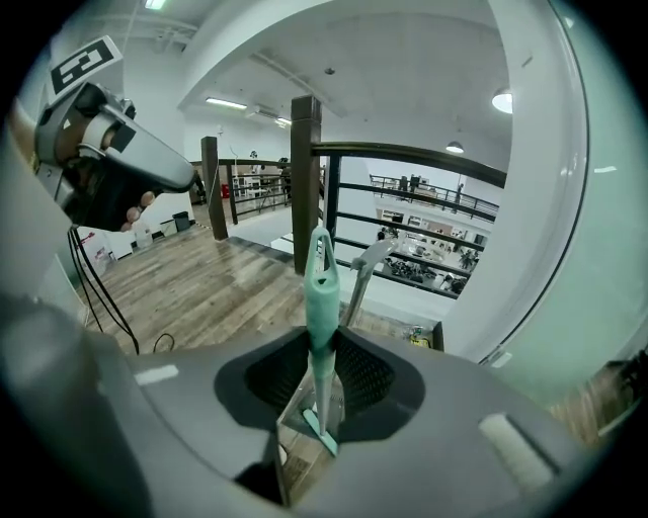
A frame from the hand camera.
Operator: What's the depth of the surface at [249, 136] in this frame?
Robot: That's 4230 millimetres.
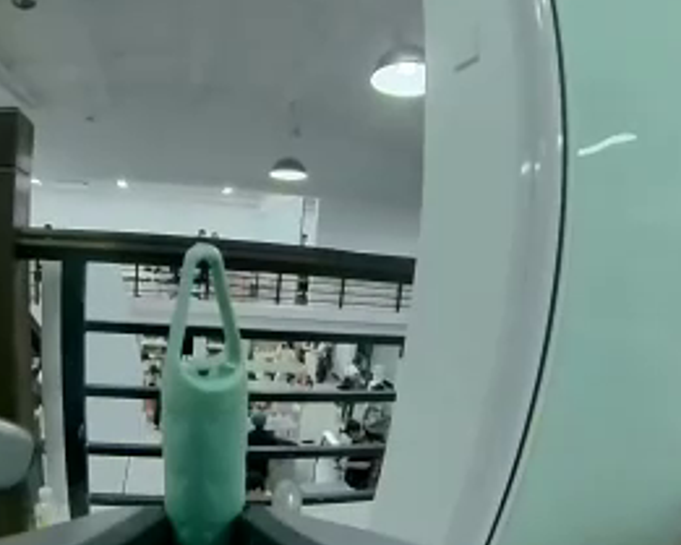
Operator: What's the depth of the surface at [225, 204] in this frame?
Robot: That's 5869 millimetres.
